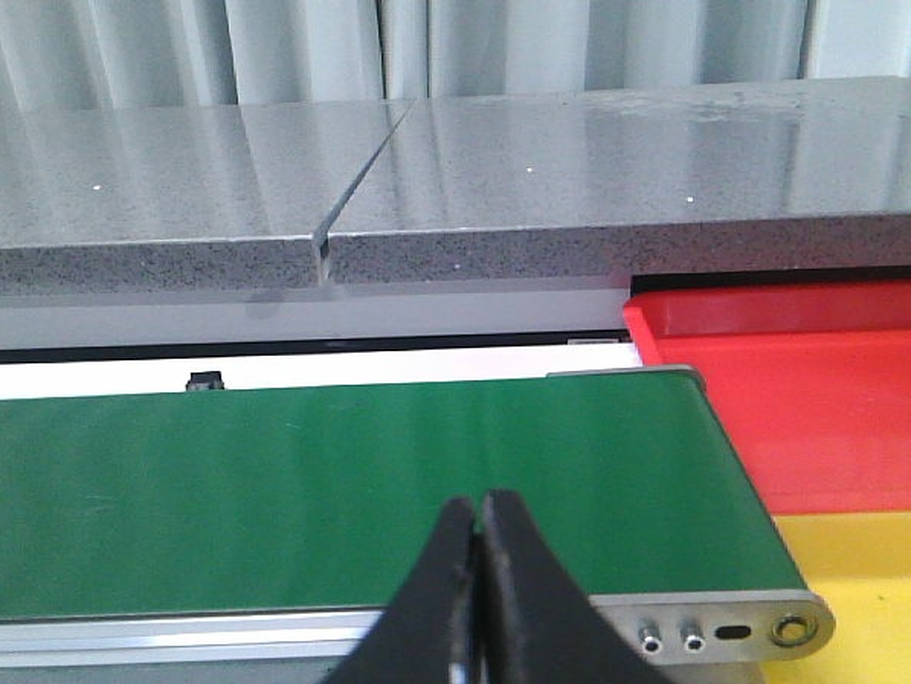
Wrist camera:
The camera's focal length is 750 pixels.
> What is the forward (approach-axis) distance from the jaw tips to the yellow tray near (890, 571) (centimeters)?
About 18.6cm.
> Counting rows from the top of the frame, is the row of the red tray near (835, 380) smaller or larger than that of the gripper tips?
The row number is smaller for the red tray near (835, 380).
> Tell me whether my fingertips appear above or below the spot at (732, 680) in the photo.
In the photo, the fingertips are above the spot at (732, 680).
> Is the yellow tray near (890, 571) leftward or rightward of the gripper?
The yellow tray near (890, 571)? right.
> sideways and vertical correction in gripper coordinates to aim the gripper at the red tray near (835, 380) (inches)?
The gripper should go 9.1in to the right and 4.9in down.
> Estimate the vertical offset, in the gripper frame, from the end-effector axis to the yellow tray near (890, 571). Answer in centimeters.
It's 14.1cm down in the gripper's frame.
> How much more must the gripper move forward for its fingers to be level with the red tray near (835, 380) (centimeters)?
About 36.2cm, forward only.
